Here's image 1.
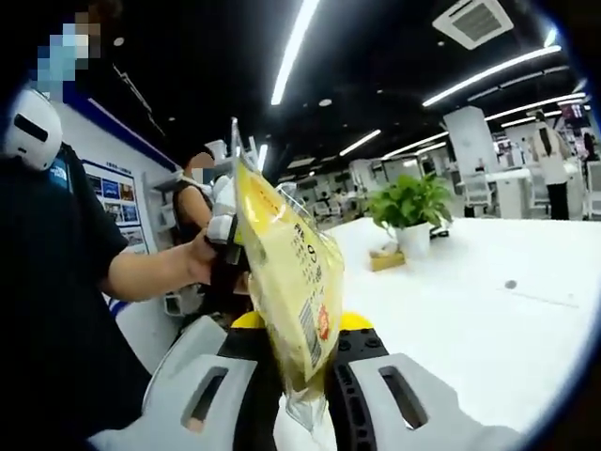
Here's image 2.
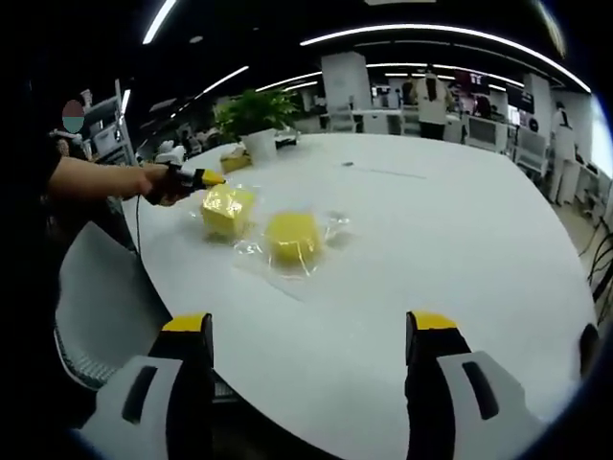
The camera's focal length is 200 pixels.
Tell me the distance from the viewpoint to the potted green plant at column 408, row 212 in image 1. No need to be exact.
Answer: About 0.6 m.
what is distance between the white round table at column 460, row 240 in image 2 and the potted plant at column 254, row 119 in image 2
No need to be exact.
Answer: About 0.8 m.
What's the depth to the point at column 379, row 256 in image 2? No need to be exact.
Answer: About 0.3 m.
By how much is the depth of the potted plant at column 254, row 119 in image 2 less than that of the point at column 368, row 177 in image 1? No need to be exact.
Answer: 4.3 m.
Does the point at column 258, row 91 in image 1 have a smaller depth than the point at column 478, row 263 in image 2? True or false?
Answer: False.
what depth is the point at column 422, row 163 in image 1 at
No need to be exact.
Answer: About 4.5 m.
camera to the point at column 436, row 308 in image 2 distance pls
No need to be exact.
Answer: About 0.2 m.
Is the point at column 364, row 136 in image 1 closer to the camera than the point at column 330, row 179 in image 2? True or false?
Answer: False.
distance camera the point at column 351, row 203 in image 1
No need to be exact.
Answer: About 5.2 m.
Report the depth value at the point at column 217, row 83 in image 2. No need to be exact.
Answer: About 4.0 m.
